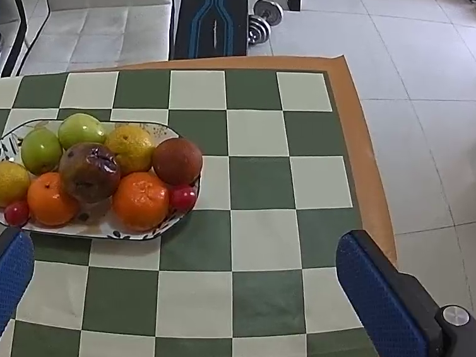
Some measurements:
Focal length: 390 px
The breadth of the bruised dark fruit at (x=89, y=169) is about 2.4 inches.
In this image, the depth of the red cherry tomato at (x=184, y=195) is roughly 16.4 inches.
